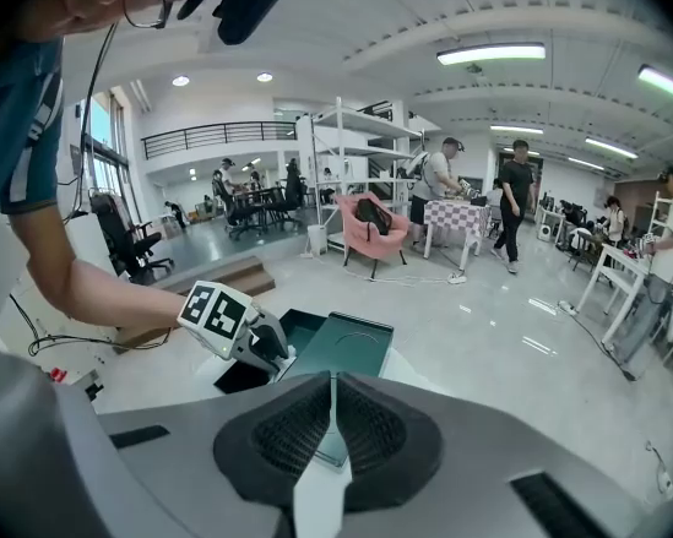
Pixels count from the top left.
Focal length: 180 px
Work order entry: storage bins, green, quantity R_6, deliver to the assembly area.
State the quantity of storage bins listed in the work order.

R_6 bins

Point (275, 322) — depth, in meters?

0.3

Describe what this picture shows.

A wide-angle view past a gripper's dark jaws shows a person's arm with a marker-tagged gripping device at a dark green box, in a bright, open workspace with people, tables, office chairs and a pink armchair.

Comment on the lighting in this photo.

The room is brightly lit by ceiling lights and windows, with reflections on the glossy floor.

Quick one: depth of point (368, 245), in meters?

1.9

